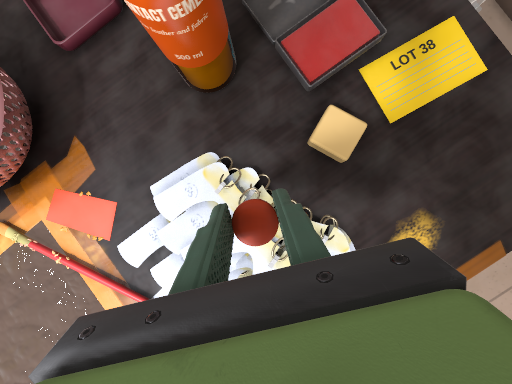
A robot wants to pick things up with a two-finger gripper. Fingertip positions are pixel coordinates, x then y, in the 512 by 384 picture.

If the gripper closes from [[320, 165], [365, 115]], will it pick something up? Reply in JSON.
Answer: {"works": true}

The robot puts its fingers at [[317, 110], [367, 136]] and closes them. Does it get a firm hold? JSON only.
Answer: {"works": true}

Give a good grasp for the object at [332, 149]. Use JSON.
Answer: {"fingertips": [[308, 121], [361, 150]]}

